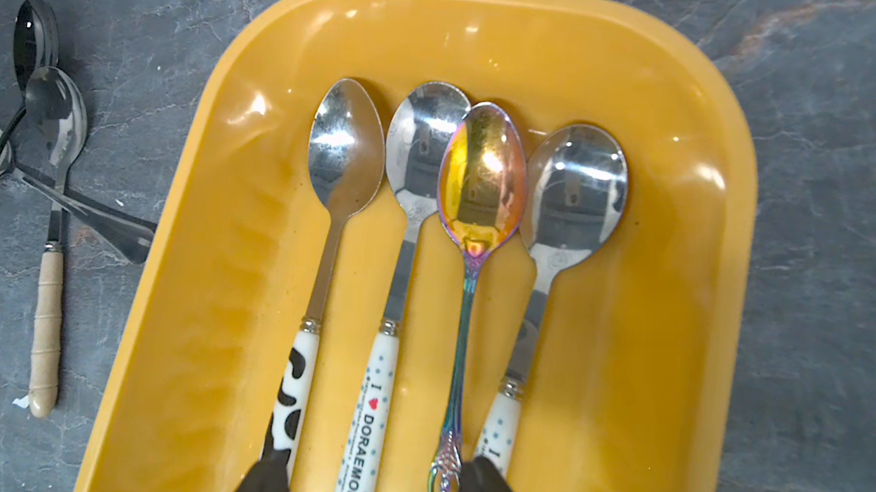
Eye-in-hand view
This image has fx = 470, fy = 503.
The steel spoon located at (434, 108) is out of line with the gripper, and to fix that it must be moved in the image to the left.
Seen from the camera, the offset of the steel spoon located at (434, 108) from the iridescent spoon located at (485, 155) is 2 centimetres left, 2 centimetres up and 1 centimetre forward.
